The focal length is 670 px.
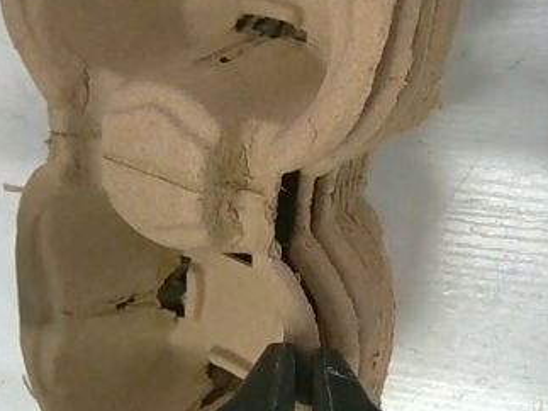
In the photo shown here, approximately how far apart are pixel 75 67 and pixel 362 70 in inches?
3.28

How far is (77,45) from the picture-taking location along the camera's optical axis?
0.569 feet

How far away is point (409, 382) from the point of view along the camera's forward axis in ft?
0.802

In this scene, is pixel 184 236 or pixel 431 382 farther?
pixel 431 382

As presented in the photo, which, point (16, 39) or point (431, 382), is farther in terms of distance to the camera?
point (431, 382)

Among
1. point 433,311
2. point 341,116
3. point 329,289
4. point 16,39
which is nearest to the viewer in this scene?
point 341,116

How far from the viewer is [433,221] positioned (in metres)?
0.221

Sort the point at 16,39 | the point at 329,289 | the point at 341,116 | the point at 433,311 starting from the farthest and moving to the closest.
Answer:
the point at 433,311
the point at 16,39
the point at 329,289
the point at 341,116

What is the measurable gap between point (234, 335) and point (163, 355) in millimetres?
25

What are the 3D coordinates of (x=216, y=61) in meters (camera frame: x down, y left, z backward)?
(-0.034, 0.013, -0.164)

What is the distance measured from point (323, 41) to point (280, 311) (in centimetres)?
7.5

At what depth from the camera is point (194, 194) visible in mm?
146

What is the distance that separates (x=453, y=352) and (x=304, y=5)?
0.130 meters

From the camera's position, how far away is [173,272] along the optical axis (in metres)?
0.218

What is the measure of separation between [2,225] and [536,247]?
0.218 m

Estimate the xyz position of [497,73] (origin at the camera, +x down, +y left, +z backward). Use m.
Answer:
(-0.039, -0.066, -0.199)

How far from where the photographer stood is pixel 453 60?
0.202m

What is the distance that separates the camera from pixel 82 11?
174 mm

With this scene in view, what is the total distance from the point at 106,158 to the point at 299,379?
0.069 m

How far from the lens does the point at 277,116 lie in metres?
0.146

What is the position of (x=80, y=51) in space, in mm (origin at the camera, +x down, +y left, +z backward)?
(-38, 48, -174)

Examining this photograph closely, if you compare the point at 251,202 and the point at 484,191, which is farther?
the point at 484,191

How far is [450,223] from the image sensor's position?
0.219 m
